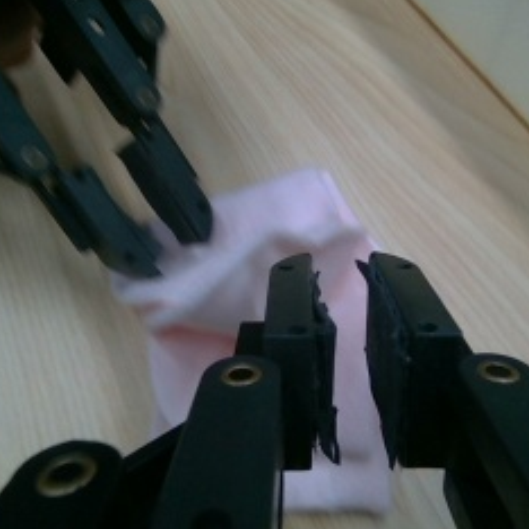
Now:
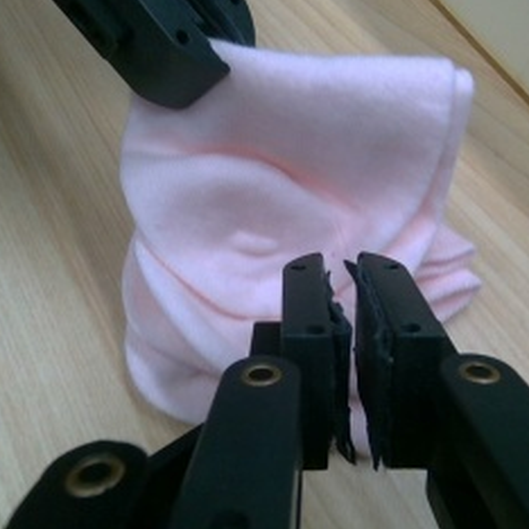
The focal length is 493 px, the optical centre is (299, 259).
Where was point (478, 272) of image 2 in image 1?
[515, 324]
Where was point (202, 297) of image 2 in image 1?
hidden
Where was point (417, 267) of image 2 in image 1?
[460, 321]
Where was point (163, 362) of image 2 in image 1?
hidden
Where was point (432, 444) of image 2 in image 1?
on the gripper
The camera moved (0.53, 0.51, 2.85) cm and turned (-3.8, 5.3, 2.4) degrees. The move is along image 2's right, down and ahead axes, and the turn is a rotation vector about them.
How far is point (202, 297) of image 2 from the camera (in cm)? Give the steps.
Same point in image 1: hidden, so can't triangulate
Estimated depth ≈ 10.1 cm
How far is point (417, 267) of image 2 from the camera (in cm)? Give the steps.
Same point in image 1: (460, 321)
Lens distortion: small
Without the rotation = (460, 321) rotated by (3.8, -5.3, -2.4) degrees = (412, 281)
Disparity in y = 281 - 267 = 14 px
Pixels from centre = 281 - 259 = 22 px
Depth = (focal length * move down - pixels from centre * move ahead) / disparity = (493 * 0.51 - 22 * 2.85) / 14 = (251.43 - 62.7) / 14 = 188.73 / 14 = 13.5 cm
